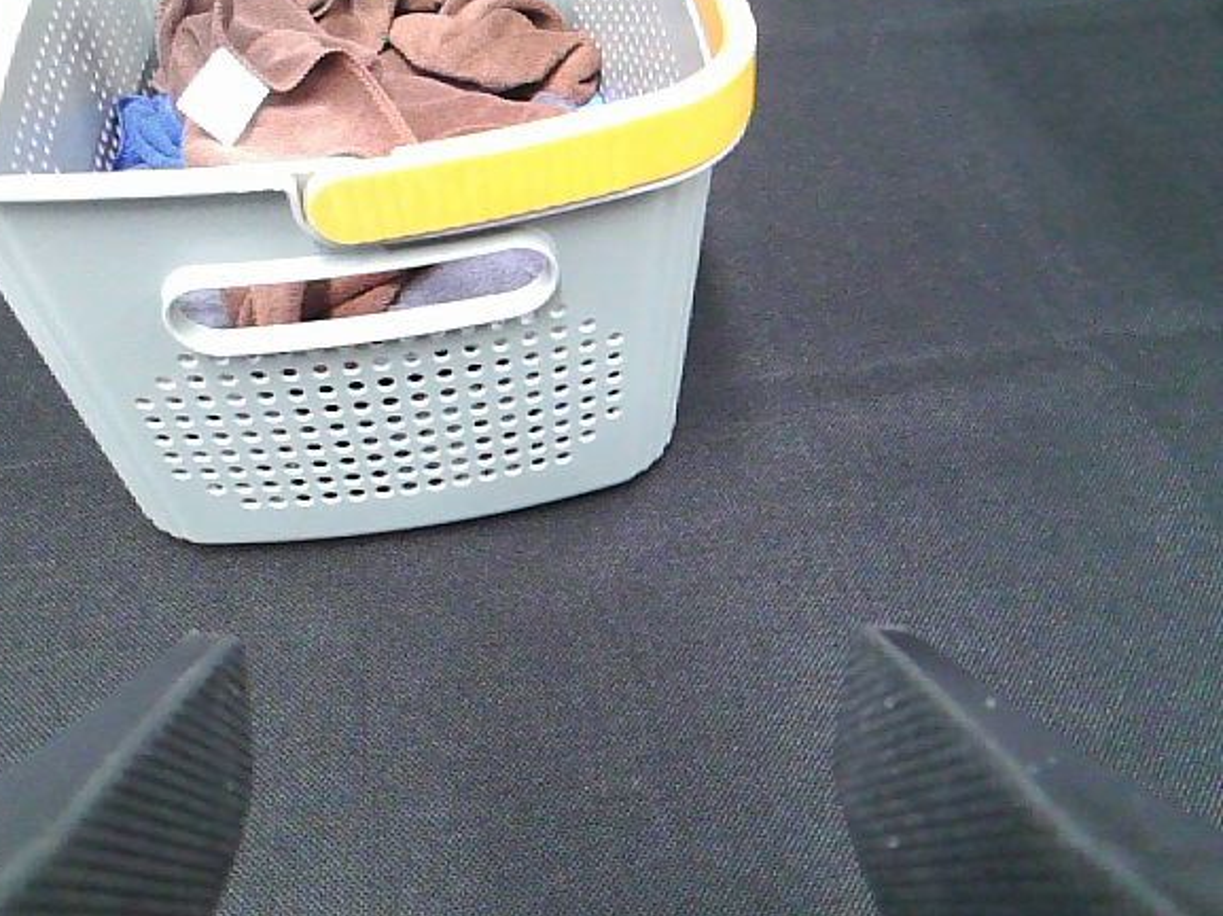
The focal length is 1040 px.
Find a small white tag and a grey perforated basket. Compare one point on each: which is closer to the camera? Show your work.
Small white tag: pixel (229, 100), depth ≈ 44.4 cm
Grey perforated basket: pixel (420, 414), depth ≈ 38.1 cm
Depths: 38.1 < 44.4
Closer to the camera: grey perforated basket
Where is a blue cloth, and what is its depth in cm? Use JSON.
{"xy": [138, 128], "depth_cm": 49.7}
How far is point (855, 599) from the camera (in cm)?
41.1
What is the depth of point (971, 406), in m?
0.472
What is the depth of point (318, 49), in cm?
46.0
